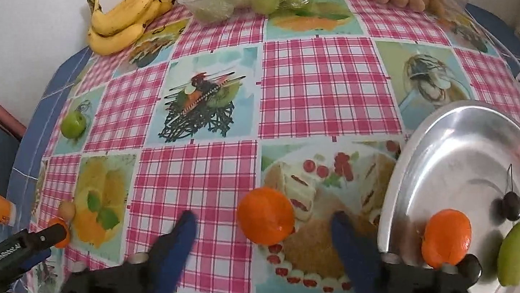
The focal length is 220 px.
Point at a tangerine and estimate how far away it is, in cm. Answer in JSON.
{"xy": [265, 216], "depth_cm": 12.5}
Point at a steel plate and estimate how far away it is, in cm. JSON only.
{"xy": [430, 166], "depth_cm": 13.7}
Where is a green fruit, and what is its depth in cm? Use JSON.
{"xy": [73, 126], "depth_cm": 22.9}
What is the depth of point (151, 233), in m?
0.17
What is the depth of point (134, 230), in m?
0.17
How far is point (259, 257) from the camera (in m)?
0.14
